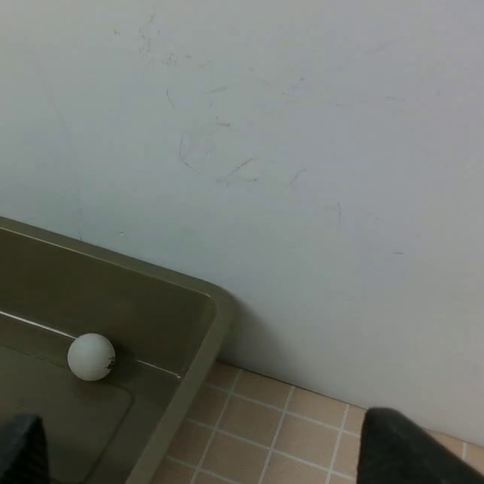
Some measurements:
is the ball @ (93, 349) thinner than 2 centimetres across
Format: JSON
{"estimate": false}

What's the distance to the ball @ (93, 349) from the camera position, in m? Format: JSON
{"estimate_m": 0.567}

